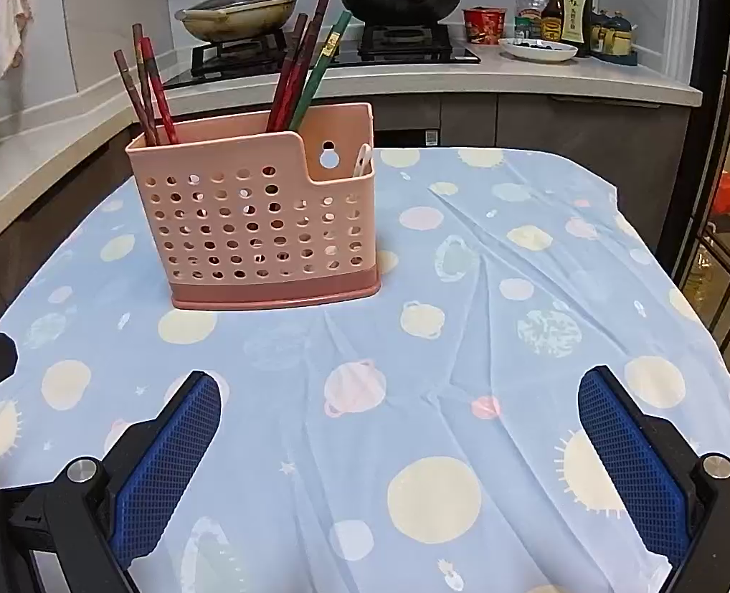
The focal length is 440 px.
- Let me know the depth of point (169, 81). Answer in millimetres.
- 923 mm
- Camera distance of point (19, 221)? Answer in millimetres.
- 531 mm
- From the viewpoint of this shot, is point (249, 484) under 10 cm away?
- No
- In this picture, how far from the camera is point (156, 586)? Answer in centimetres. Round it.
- 19 cm
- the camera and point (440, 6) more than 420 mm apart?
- Yes
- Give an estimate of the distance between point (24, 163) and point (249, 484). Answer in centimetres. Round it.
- 74 cm
